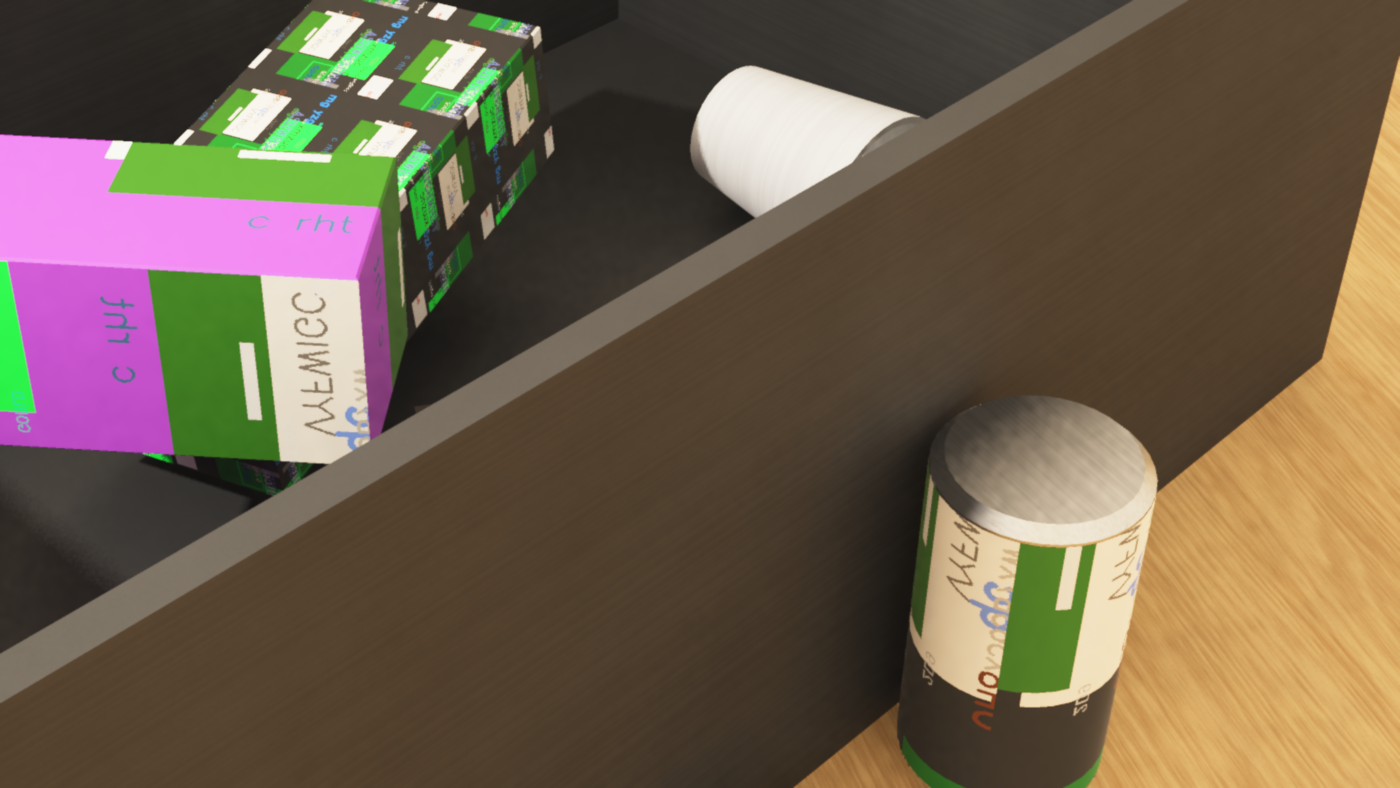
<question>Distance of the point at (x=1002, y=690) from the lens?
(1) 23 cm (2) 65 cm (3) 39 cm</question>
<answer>2</answer>
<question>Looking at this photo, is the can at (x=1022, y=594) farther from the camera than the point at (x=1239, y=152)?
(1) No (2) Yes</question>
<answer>1</answer>
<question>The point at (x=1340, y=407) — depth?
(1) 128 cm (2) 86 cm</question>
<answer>2</answer>
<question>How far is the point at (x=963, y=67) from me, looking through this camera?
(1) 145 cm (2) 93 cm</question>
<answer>2</answer>
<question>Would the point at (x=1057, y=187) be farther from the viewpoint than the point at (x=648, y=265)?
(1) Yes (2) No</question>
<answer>2</answer>
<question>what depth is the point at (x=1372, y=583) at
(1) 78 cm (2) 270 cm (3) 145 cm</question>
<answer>1</answer>
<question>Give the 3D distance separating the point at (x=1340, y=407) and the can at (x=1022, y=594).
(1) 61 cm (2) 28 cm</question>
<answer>2</answer>
